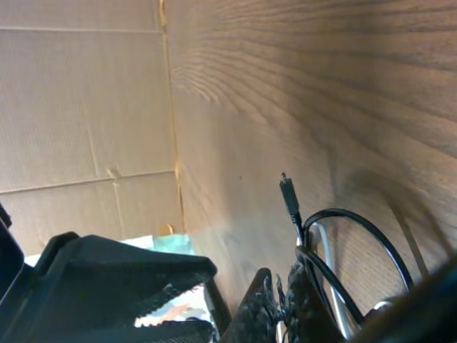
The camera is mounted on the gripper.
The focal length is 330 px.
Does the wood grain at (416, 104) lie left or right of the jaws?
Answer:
right
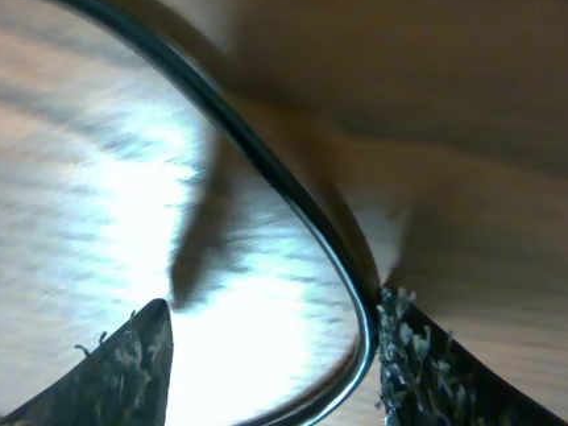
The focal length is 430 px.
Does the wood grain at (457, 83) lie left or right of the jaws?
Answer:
right
